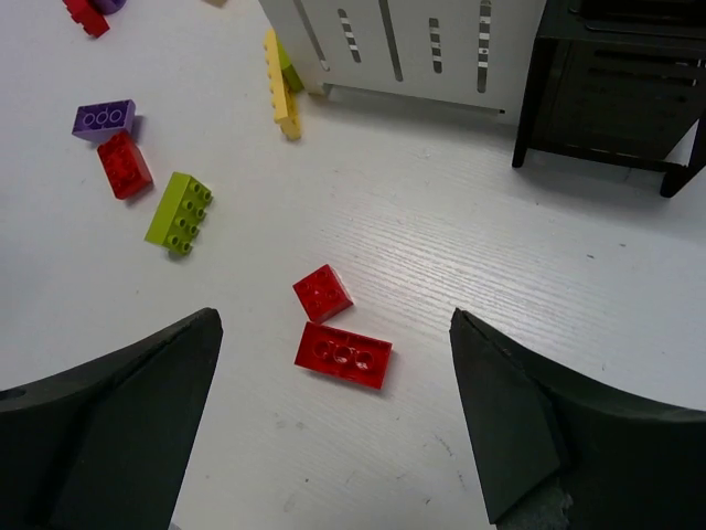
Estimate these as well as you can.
Relative to my fingertips, how far to the side is the lime green lego at (x=180, y=212)?
Answer: About 13.9 centimetres left, I think.
To center the gripper on the purple block at (x=99, y=122), go left or right?
Answer: Should be left.
Determine how far the end effector tips are from the long yellow lego at (x=282, y=99).
Answer: I estimate 26.5 centimetres.
